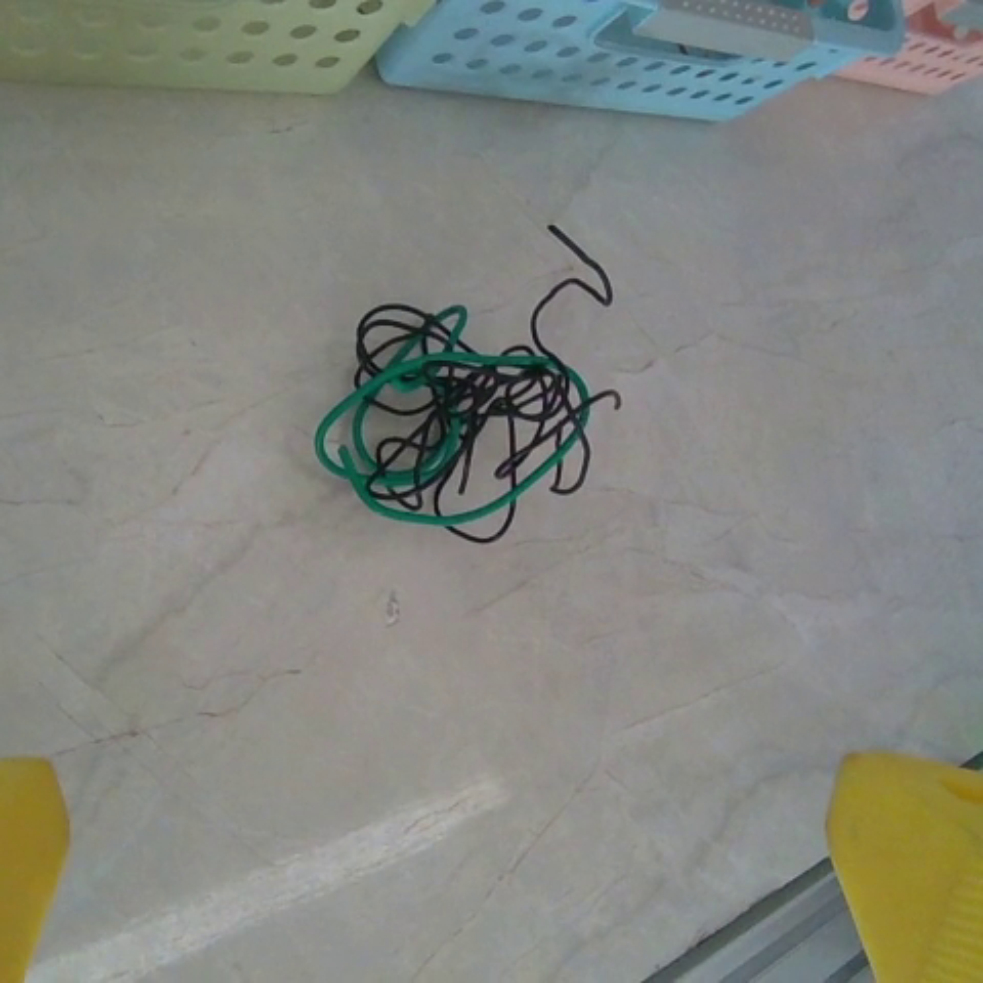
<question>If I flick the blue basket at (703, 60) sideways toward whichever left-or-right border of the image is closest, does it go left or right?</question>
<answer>Right</answer>
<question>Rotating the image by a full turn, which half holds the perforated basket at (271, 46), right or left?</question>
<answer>Left</answer>
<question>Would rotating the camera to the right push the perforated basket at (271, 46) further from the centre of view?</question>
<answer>Yes</answer>
